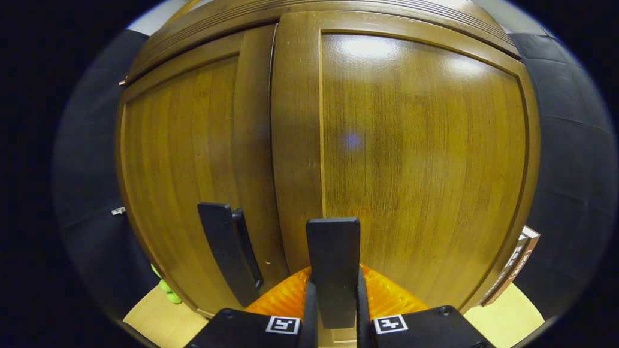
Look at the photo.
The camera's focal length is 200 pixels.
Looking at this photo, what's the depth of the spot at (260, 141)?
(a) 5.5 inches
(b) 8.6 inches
(a) 5.5 inches
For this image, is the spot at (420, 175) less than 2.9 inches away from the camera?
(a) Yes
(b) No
(b) No
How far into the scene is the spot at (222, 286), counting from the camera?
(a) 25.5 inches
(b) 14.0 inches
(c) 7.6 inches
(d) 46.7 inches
(c) 7.6 inches
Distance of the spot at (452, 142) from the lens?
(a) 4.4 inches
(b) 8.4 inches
(a) 4.4 inches
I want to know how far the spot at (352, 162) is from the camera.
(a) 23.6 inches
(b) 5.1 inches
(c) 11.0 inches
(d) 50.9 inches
(b) 5.1 inches
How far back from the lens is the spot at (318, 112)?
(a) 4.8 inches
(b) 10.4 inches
(a) 4.8 inches
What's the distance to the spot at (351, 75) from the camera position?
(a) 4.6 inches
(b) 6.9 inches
(a) 4.6 inches
